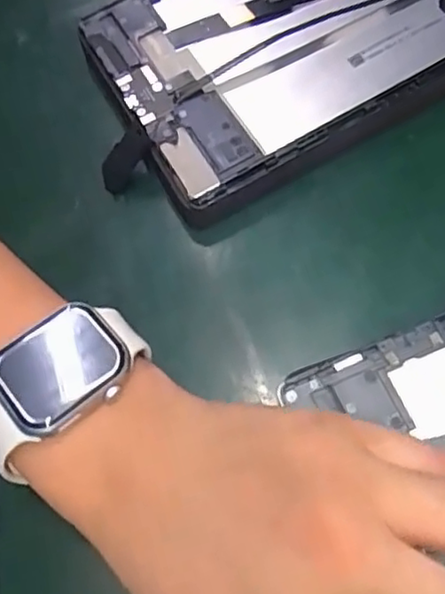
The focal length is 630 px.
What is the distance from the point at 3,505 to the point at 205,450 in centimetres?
11.7

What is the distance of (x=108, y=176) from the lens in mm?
337

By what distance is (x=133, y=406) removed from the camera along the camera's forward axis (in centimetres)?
23.9

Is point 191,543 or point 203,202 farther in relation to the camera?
point 203,202

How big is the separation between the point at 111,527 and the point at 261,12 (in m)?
0.273

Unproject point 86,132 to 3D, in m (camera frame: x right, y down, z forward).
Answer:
(-0.081, -0.098, 0.361)

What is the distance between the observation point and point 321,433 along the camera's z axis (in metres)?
0.226

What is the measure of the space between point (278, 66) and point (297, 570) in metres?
0.256

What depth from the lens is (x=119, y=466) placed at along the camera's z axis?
22.8cm

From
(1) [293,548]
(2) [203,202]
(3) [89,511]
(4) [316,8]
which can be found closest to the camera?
(1) [293,548]

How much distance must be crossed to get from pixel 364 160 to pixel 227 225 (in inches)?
3.12

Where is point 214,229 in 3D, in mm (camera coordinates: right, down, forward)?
(-5, -36, 328)

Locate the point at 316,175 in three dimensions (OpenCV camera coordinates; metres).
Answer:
(0.049, -0.064, 0.325)

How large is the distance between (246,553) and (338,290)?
6.19 inches

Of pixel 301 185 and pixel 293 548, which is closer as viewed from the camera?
pixel 293 548

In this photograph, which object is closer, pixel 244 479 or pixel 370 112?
pixel 244 479

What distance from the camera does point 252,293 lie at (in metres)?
0.317

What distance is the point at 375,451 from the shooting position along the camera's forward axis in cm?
22.4

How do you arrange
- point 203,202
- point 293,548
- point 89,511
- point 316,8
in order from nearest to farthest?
1. point 293,548
2. point 89,511
3. point 203,202
4. point 316,8

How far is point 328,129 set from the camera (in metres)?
0.315

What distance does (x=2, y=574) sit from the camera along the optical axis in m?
0.284

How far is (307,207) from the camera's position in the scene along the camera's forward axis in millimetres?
324

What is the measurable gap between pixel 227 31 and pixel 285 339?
0.175 m
